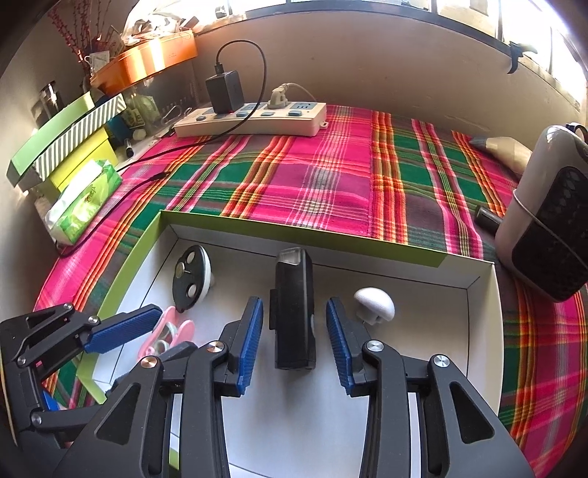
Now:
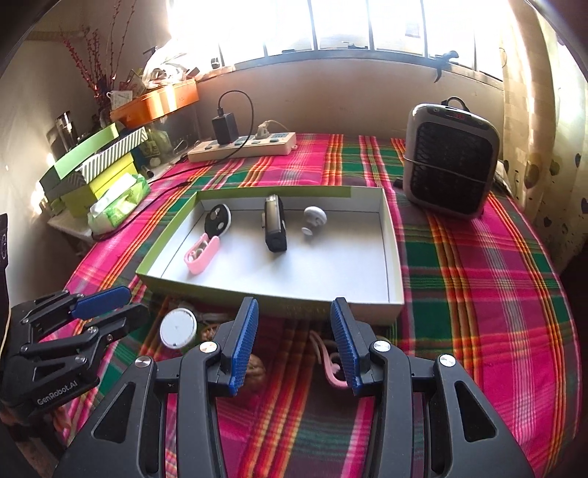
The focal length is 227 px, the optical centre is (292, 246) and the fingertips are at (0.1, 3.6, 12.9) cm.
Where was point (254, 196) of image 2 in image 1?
[258, 235]
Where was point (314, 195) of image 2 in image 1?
[370, 253]
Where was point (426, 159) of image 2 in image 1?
[550, 219]
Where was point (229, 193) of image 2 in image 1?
[212, 220]
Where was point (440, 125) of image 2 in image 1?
[583, 176]
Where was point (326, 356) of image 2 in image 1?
out of view
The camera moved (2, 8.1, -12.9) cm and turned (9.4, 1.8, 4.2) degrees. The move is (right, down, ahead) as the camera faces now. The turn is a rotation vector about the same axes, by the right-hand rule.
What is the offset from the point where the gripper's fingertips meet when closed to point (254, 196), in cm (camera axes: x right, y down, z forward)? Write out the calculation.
Same point in image 1: (258, 235)
Lens distortion: small
With the camera's turn undone = (258, 235) rotated by (-9.4, -1.8, -4.2) degrees = (251, 275)
Shift in y = 275 - 196 = 79 px
Pixels from centre = 275 - 246 = 29 px
Depth = (focal length * move down - pixels from centre * move ahead) / shift = (227 * 8.1 - 29 * (-12.9)) / 79 = (1838.7 - (-374.1)) / 79 = 2212.8 / 79 = 28.0 cm
Right of the camera ≈ -4.7 cm
Down from the camera ≈ -6.4 cm
Offset = (right, down, depth) - fingertips = (-4.7, -6.4, 28.0) - (0.1, 3.6, 12.9) = (-4.8, -10.0, 15.1) cm
If I closed now, would that point be between the fingertips? no
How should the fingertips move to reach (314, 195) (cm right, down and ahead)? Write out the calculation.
Same point in image 1: (370, 253)
Lens distortion: small
With the camera's turn undone = (370, 253) rotated by (-9.4, -1.8, -4.2) degrees = (365, 285)
Shift in y = 285 - 195 = 90 px
Pixels from centre = 285 - 246 = 39 px
Depth = (focal length * move down - pixels from centre * move ahead) / shift = (227 * 8.1 - 39 * (-12.9)) / 90 = (1838.7 - (-503.1)) / 90 = 2341.8 / 90 = 26.0 cm
Right of the camera ≈ 2.5 cm
Down from the camera ≈ -6.0 cm
Offset = (right, down, depth) - fingertips = (2.5, -6.0, 26.0) - (0.1, 3.6, 12.9) = (2.4, -9.6, 13.1) cm
If I closed now, would that point be between the fingertips? no
